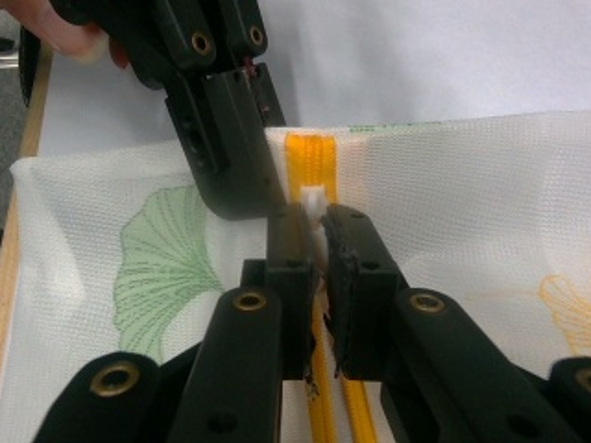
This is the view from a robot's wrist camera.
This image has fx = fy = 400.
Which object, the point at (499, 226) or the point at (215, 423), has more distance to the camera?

The point at (499, 226)

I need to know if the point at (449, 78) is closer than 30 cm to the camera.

Yes

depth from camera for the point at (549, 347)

12 cm

